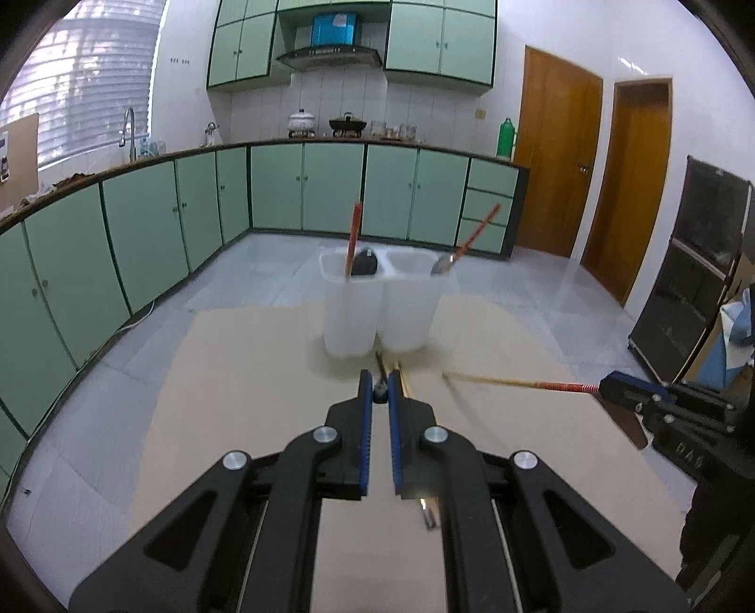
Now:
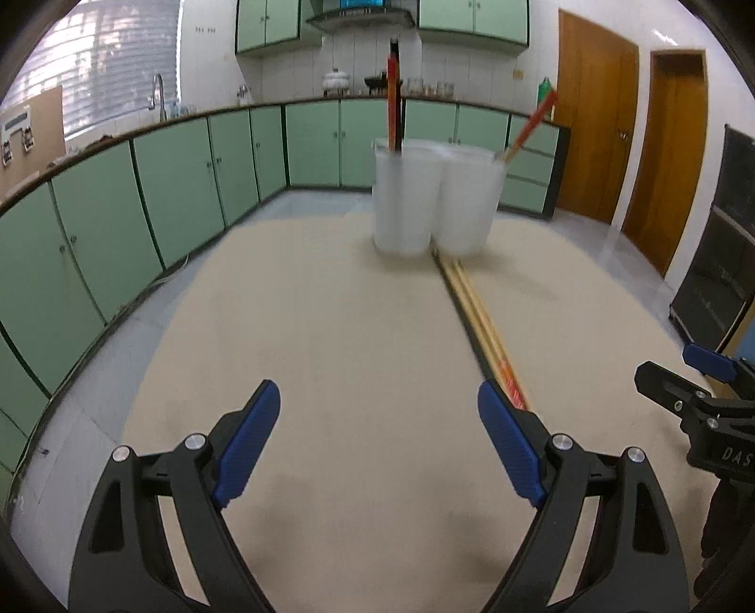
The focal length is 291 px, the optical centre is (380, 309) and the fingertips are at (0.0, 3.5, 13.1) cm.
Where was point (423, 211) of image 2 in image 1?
[368, 324]
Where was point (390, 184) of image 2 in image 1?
[341, 303]
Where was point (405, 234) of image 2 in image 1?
[351, 342]
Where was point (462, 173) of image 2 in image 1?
[404, 289]
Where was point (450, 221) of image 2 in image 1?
[391, 326]
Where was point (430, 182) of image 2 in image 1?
[375, 300]
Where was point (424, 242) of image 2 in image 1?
[368, 346]
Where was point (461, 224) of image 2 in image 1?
[403, 328]
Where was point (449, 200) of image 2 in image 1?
[392, 311]
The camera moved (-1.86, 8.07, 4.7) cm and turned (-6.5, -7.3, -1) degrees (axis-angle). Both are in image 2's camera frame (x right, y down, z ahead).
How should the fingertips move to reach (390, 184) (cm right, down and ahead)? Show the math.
Same point in image 1: (341, 303)
Lens distortion: too large to triangulate
Depth: about 26.9 cm
Right of the camera: about 1.0 cm
Down from the camera: about -12.3 cm
Offset = (right, down, depth) - fingertips = (1.0, -12.3, 26.9) - (0.0, 3.5, 13.1) = (1.0, -15.8, 13.8) cm
Is that point where the fingertips would close? no
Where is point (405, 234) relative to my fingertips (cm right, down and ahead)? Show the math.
Same point in image 1: (351, 342)
Lens distortion: small
Without the rotation = (351, 342) rotated by (6.5, 7.3, 1) degrees = (388, 309)
Shift in y = 309 - 234 = 75 px
Pixels from centre = 309 - 309 = 0 px
Depth = (focal length * move down - pixels from centre * move ahead) / shift = (291 * 8.07 - 0 * 4.7) / 75 = (2348.37 - 0) / 75 = 2348.37 / 75 = 31.3 cm
Right of the camera = (x - centre x) * depth / focal length = (405 - 380) * 31.3 / 291 = 2.7 cm
Down from the camera = (y - centre y) * depth / focal length = (234 - 309) * 31.3 / 291 = -8.1 cm
Offset = (right, down, depth) - fingertips = (2.7, -8.1, 31.3) - (0.0, 3.5, 13.1) = (2.7, -11.6, 18.2) cm
Is that point where the fingertips would close? no
